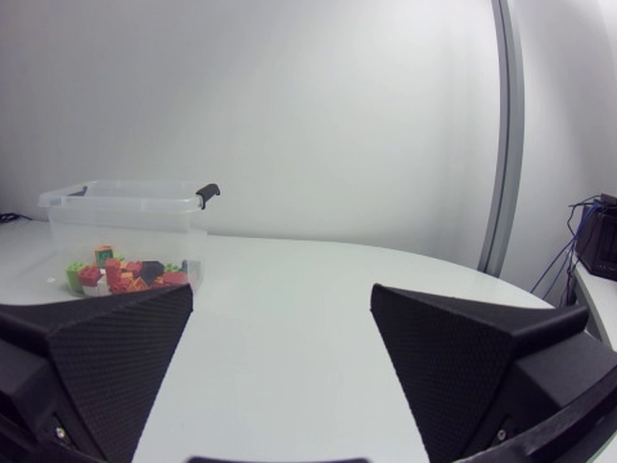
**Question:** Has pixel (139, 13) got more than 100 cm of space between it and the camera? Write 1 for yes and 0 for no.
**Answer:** 0

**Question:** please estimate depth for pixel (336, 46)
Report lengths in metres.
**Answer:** Approx. 0.681 m.

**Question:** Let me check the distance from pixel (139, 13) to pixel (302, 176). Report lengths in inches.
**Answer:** Approx. 28.4 in.

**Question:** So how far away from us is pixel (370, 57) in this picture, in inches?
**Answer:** Approx. 27.4 in.

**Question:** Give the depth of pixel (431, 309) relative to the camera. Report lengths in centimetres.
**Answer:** Approx. 6.8 cm.

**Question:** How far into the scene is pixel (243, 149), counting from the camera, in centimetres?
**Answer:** Approx. 74.5 cm.

